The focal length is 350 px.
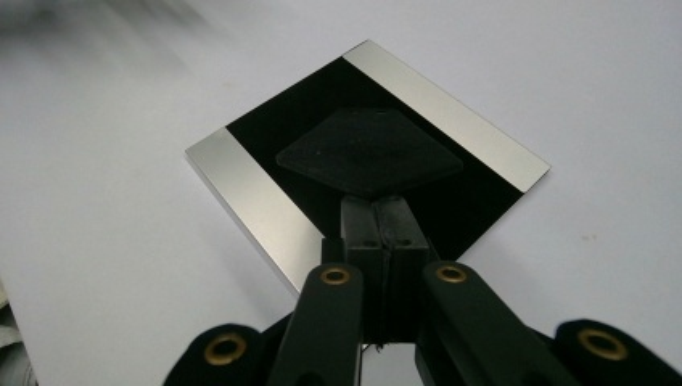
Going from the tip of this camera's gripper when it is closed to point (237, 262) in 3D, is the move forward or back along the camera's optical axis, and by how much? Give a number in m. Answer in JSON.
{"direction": "forward", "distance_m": 0.073}

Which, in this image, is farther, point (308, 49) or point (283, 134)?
point (308, 49)

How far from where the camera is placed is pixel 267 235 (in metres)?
0.191

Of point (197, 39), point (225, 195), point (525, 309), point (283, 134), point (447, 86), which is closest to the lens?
point (525, 309)

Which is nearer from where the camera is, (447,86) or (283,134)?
(283,134)

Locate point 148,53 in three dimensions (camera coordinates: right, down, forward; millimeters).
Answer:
(-147, -107, 266)

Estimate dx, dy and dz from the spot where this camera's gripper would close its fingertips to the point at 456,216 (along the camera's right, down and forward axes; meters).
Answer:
(0.056, 0.007, 0.083)

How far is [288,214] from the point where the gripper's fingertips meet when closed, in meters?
0.094

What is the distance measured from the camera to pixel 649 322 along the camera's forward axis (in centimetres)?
16.9

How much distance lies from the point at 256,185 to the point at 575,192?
0.188 m

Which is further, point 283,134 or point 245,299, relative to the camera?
point 283,134

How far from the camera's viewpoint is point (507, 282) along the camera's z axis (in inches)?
7.05

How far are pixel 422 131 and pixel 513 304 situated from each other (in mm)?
112

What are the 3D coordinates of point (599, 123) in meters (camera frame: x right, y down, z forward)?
(0.172, -0.046, 0.230)

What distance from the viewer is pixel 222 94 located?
245 millimetres

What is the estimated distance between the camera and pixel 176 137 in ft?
0.744

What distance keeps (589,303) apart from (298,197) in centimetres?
16.1

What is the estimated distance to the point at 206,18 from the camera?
0.941ft

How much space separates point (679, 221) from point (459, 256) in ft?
0.426

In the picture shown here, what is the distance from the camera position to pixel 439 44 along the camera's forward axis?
0.880 ft

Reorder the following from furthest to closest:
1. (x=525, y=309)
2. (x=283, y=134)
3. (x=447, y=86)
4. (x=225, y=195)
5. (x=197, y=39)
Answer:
(x=197, y=39) → (x=447, y=86) → (x=283, y=134) → (x=225, y=195) → (x=525, y=309)

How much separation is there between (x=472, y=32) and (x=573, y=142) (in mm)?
117

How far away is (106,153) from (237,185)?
0.091 meters

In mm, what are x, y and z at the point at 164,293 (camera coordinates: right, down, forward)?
(-90, 52, 178)

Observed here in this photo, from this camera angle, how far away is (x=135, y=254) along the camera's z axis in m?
0.188

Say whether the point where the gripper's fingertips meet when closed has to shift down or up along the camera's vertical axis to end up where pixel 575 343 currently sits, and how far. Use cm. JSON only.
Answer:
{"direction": "down", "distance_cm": 1.7}

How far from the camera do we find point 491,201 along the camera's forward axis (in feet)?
0.654
